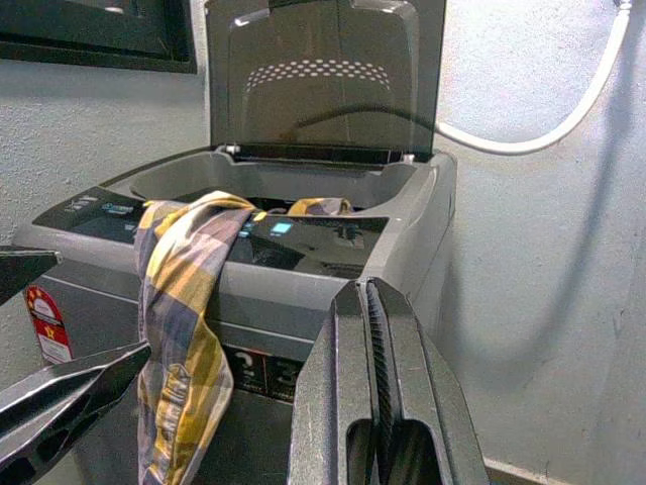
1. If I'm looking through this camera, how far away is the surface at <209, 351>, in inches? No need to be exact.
Approx. 14 in.
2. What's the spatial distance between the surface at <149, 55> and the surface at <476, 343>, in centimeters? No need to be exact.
Approx. 89 cm.
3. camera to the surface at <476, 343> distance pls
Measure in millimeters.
Approx. 820 mm.
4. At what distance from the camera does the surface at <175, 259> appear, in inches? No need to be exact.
Approx. 14 in.
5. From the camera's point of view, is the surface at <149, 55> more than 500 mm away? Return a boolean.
True
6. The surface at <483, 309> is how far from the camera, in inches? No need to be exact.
Approx. 32 in.
